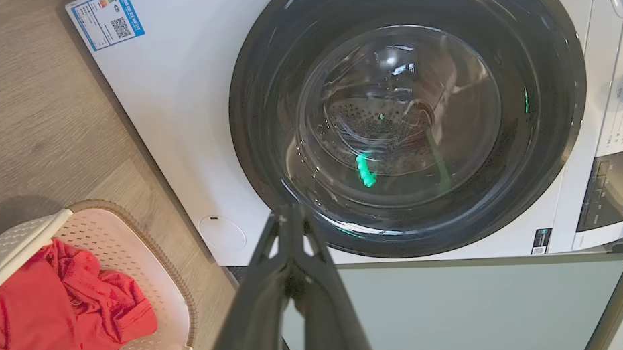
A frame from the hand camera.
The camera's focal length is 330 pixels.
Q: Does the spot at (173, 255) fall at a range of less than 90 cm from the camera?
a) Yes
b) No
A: a
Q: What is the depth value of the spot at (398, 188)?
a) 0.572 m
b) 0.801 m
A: a
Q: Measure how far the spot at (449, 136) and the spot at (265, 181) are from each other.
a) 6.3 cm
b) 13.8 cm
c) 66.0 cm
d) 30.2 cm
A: d
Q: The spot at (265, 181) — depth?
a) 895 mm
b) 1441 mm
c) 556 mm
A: c
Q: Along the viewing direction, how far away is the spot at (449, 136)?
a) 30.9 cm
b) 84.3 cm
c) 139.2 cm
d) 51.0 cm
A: d
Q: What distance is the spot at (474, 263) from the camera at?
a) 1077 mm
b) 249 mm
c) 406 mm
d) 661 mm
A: d
